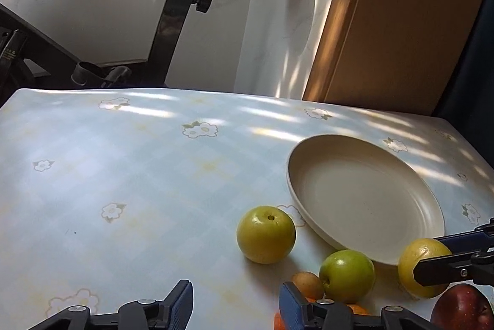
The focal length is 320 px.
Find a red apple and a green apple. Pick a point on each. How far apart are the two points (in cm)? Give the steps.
Red apple: pixel (462, 311), depth ≈ 19.6 cm
Green apple: pixel (265, 233), depth ≈ 24.0 cm
Offset in the image plane ≈ 17.3 cm
Depth offset = 24.0 − 19.6 = 4.4 cm
Straight-line distance = √(offset in the image plane² + depth offset²) = √(17.3² + 4.4²) = 17.9 cm
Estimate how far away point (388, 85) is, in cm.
54.0
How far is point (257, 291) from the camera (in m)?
0.247
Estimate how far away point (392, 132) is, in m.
0.482
